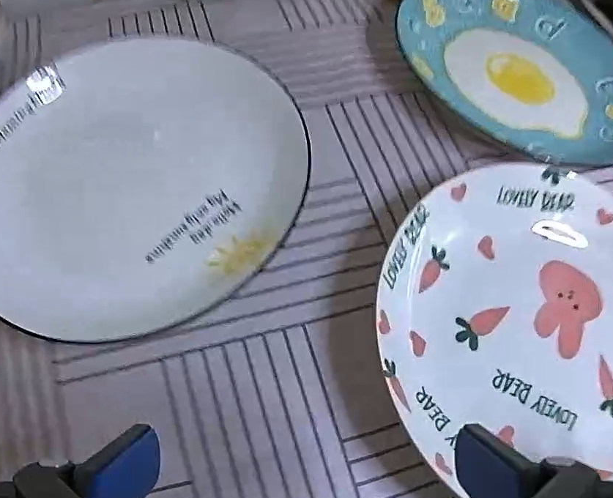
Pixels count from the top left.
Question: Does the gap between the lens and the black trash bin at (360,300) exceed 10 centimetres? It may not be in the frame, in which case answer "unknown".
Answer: unknown

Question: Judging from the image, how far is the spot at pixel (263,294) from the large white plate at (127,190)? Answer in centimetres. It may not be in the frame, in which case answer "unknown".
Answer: 9.4 centimetres

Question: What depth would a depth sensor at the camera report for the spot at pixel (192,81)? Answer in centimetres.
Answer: 31.4 centimetres

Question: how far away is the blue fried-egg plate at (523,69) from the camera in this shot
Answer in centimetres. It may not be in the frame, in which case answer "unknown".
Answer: 37.4 centimetres

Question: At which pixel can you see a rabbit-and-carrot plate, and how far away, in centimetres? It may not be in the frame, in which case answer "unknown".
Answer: (545,322), 27.6 centimetres

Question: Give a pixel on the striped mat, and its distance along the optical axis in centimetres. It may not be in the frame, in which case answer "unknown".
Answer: (266,381), 26.5 centimetres

